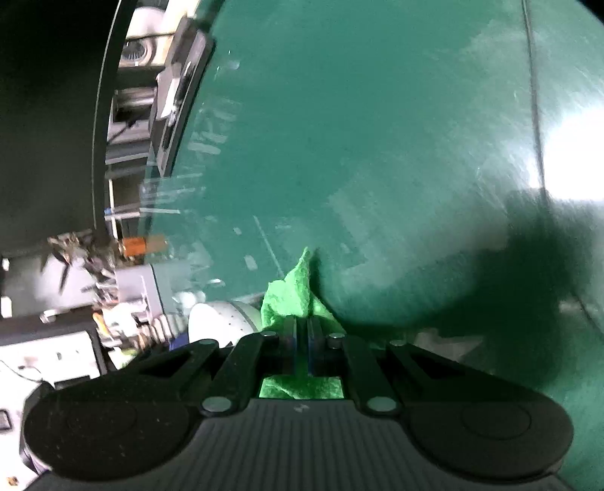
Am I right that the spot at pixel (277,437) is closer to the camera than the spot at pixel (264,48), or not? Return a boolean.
True
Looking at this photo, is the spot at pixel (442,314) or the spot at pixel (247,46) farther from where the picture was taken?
spot at pixel (247,46)
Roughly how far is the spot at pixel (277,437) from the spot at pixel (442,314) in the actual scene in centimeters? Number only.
9.5
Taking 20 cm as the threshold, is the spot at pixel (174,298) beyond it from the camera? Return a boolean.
True
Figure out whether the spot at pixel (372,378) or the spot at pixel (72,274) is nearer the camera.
spot at pixel (372,378)
